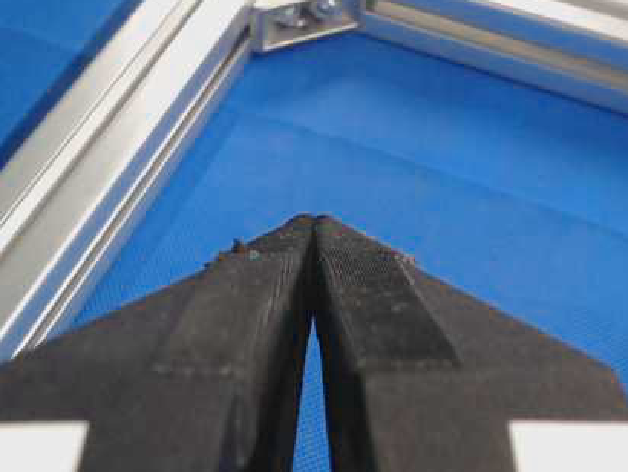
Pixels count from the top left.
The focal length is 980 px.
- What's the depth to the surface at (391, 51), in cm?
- 32.4 centimeters
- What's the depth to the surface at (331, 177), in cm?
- 28.9 centimeters
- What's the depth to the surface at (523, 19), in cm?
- 29.5 centimeters
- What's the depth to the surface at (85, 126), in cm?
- 26.6 centimeters
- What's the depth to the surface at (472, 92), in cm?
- 31.4 centimeters
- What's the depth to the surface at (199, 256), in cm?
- 26.8 centimeters
